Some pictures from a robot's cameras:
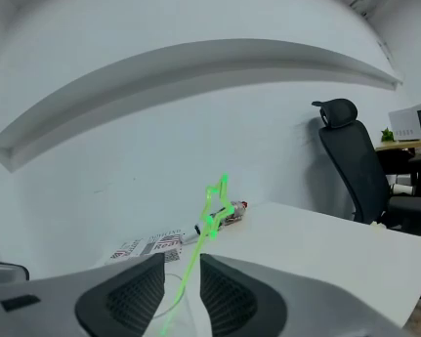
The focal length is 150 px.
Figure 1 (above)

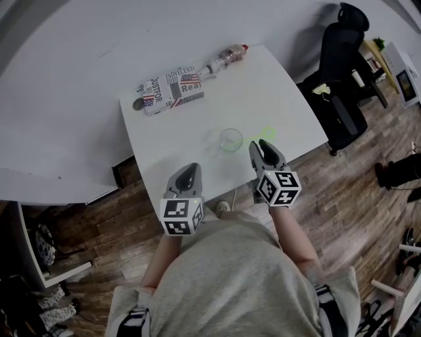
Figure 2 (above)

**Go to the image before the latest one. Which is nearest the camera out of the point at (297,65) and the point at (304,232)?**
the point at (304,232)

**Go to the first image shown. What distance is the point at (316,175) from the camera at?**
roughly 78.7 cm

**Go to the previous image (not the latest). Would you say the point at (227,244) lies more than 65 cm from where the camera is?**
no

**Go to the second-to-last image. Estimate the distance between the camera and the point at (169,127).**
roughly 62.8 cm

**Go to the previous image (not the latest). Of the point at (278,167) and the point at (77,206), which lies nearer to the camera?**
the point at (77,206)

